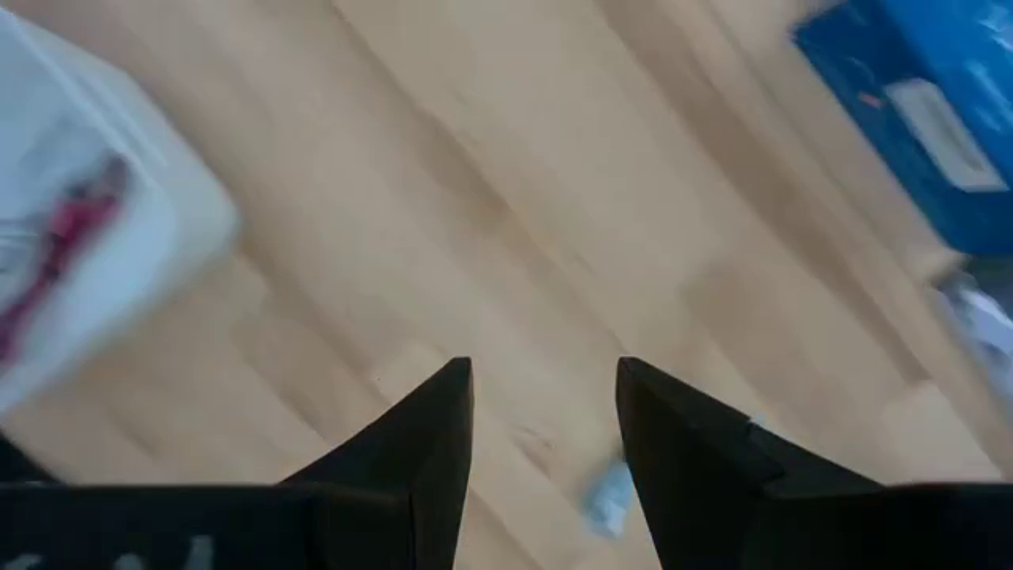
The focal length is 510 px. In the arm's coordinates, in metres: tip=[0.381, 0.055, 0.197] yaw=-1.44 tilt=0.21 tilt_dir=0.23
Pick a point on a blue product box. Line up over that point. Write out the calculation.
Blue product box: pixel (909, 56)
Going straight down, the gripper lands at: (527, 267)
Error right in the picture ~ 0.184 m
Error up in the picture ~ 0.111 m
Picture right, in the arm's axes = (cos(yaw), sin(yaw)) = (cos(-1.44), sin(-1.44)) = (0.130, -0.991)
Picture up, in the arm's axes = (-sin(yaw), cos(yaw)) = (0.991, 0.130)
Move = error right * picture right + error up * picture up = 0.184 * (0.130, -0.991) + 0.111 * (0.991, 0.130) = (0.134, -0.168) m
New position = tip + move = (0.381, 0.055) + (0.134, -0.168) = (0.515, -0.113) m
Distance to move = sqrt(0.134**2 + (-0.168)**2) = 0.215 m
Lined up before the move (within 0.02 m)? 0.215 >= 0.02, so no
